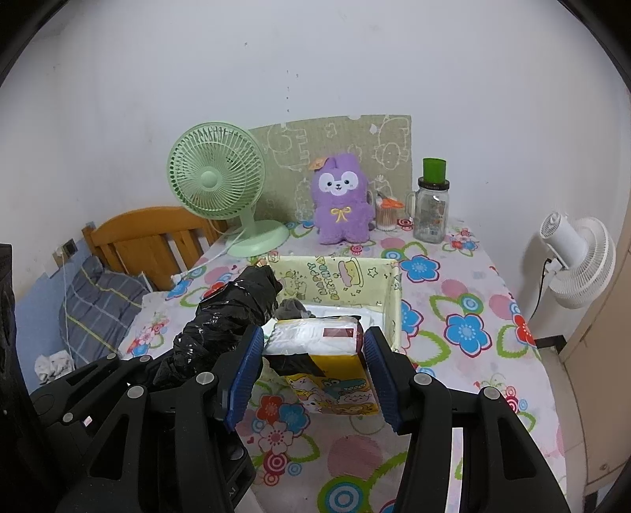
Panning which way, right or left, would carry the green lid out of view before it ever reaches the centre?
left
Would rotating the camera to the right push the green lid further from the centre of view?
no
